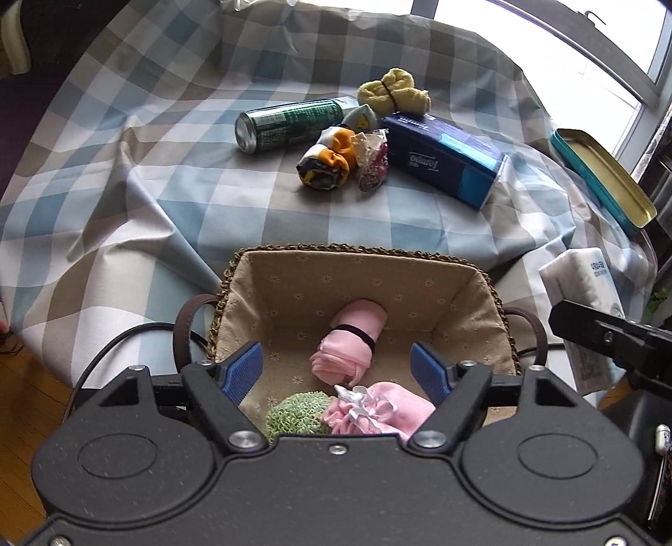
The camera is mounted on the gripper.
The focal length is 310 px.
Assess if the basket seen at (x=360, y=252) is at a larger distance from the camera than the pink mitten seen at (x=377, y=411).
Yes.
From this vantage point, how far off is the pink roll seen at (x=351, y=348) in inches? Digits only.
9.9
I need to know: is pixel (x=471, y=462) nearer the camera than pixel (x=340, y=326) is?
Yes.
